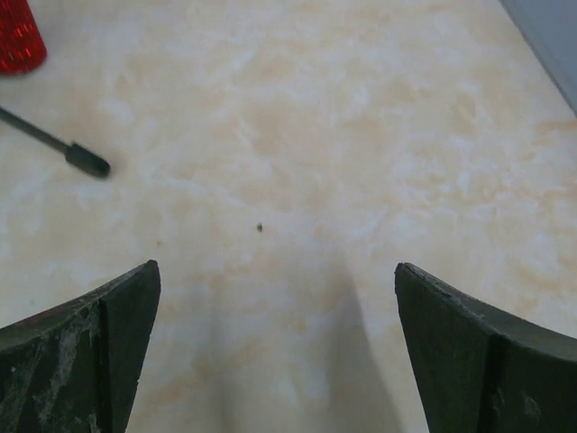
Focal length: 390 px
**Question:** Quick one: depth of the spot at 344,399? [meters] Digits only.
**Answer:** 0.17

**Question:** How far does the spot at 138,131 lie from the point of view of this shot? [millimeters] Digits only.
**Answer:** 228

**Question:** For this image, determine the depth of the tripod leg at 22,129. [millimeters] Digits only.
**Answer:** 197

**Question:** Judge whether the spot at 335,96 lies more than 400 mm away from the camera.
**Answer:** No.

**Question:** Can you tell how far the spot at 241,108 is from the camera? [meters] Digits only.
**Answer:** 0.24

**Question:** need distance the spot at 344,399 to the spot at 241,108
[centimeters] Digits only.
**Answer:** 17

